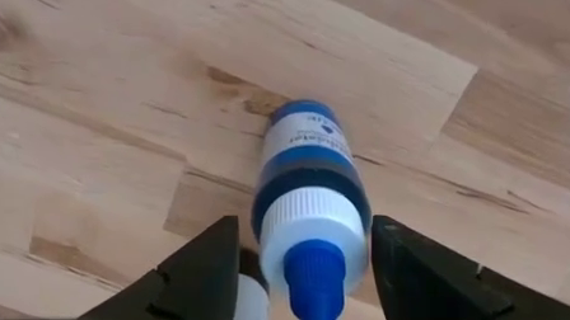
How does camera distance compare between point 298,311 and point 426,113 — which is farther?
point 426,113

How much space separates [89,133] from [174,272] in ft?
0.471

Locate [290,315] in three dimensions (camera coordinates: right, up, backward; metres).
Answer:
(0.003, -0.088, -0.232)

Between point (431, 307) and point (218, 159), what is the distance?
13.8 centimetres

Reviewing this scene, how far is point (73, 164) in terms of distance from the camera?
197 millimetres

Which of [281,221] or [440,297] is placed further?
[281,221]

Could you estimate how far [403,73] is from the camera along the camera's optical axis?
18.1cm

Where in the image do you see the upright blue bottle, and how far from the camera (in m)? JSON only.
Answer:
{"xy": [311, 206], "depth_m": 0.102}

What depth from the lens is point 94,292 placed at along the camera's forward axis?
22.6 cm

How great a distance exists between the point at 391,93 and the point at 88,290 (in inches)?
7.56

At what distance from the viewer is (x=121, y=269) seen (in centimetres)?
22.0

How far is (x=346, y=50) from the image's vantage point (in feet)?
0.581

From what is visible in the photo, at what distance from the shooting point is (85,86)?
183 mm

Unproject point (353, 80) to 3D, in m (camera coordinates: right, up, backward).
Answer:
(0.030, 0.035, -0.182)

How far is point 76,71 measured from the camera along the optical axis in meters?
0.181

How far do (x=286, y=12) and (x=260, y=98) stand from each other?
0.126 ft

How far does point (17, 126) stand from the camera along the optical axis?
19.0 centimetres
